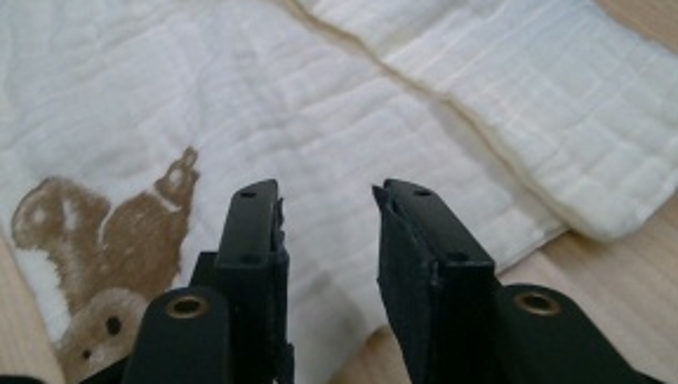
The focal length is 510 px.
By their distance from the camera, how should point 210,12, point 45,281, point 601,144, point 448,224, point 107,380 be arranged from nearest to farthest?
point 107,380, point 448,224, point 45,281, point 601,144, point 210,12

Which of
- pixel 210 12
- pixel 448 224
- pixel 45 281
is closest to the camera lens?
pixel 448 224

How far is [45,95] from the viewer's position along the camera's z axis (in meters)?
0.17

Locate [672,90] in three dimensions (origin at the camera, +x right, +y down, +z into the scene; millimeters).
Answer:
(109, -33, 179)

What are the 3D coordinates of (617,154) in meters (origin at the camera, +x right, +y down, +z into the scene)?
(0.085, -0.012, 0.167)

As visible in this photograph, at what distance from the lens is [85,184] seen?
0.16 m

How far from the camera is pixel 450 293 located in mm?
71

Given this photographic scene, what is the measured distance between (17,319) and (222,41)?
11.5 cm

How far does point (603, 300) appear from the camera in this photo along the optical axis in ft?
0.47

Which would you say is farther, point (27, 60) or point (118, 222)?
point (27, 60)

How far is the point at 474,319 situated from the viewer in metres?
0.07

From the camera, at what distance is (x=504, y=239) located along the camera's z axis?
152 mm

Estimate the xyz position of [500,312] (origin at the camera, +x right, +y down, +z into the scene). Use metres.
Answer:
(0.020, 0.015, 0.068)

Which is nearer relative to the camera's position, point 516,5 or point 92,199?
point 92,199

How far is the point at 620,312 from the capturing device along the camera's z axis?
5.64 inches

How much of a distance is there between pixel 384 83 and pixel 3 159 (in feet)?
0.43

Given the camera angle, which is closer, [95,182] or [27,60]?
[95,182]

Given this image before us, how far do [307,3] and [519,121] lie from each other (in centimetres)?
8.8

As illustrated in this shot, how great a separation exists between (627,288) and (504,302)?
9.5 centimetres

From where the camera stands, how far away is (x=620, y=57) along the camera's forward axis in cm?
18.5

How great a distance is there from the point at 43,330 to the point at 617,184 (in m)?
0.17

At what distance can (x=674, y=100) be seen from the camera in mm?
177

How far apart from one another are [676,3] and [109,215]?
0.21m
